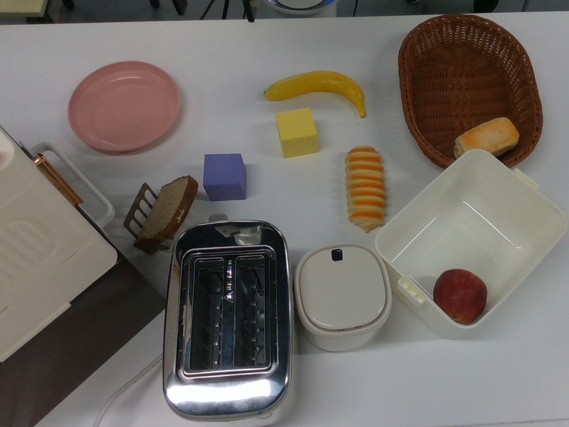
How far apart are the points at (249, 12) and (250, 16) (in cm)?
0.7
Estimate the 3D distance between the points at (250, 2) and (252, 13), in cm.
1.9
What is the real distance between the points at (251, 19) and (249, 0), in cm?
2.9
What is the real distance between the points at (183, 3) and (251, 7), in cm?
9.3
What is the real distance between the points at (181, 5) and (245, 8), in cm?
8.7
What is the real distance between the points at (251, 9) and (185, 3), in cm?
9.5
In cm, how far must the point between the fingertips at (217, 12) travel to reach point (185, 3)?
4.2
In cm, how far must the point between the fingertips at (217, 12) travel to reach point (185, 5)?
4.3
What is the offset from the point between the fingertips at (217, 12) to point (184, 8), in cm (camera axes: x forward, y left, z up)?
0.2, 4.2, 0.5
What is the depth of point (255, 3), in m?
0.65
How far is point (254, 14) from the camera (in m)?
0.66
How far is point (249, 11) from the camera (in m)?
0.65
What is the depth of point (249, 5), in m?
0.64
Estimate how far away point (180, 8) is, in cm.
66.4
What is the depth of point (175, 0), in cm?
65.1
